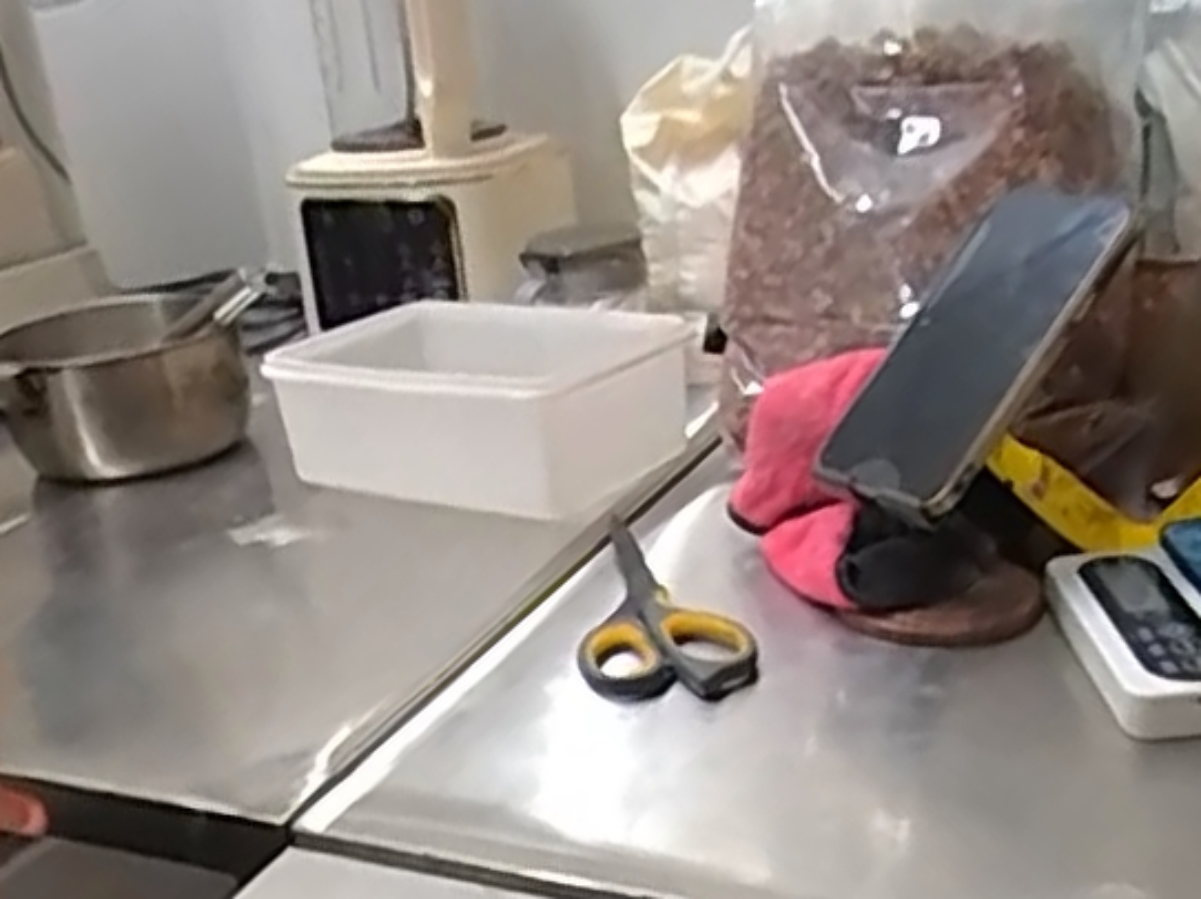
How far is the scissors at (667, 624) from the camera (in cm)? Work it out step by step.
Opposite edges: (618, 514), (618, 699)
True size across the view ≈ 8.5 cm
Apparent size = 699 - 514 = 185 px
Focal length ≈ 1420 px
Depth = focal length * true size / apparent size = 1420 * 8.5 / 185 = 65.2 cm
